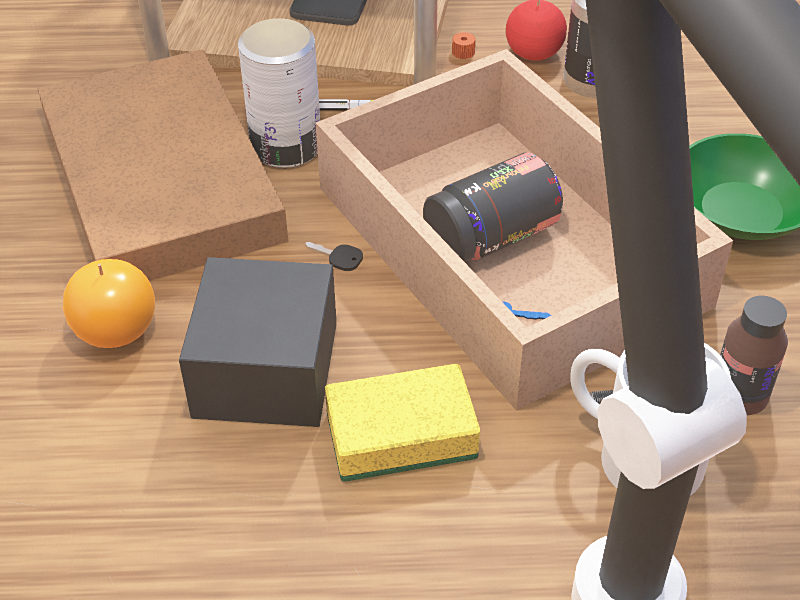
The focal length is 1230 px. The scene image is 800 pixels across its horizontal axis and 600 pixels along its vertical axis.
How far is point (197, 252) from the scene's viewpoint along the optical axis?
3.359 feet

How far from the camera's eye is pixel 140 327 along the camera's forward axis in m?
0.95

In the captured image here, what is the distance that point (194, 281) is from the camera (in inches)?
40.34

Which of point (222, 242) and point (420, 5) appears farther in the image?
point (420, 5)

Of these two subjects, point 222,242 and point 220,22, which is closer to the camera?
point 222,242

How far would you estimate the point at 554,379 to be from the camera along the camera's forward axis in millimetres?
930

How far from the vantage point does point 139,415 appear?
92.7cm

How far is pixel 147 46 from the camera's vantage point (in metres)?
1.22

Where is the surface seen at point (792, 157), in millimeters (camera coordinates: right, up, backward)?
(151, 55, -473)

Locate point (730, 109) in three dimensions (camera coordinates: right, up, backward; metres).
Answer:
(0.317, 0.183, -1.180)

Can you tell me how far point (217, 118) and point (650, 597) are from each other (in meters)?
0.59

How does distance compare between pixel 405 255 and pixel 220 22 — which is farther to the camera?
pixel 220 22

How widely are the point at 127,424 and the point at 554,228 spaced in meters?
0.40

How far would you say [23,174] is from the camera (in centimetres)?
112.0

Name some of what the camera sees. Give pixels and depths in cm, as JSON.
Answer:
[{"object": "jar", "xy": [496, 206], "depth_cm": 99.4}, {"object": "key", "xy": [340, 255], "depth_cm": 104.0}]

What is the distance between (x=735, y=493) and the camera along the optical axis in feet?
2.87

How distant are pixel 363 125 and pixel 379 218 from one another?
10.2 cm

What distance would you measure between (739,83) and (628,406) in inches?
8.47
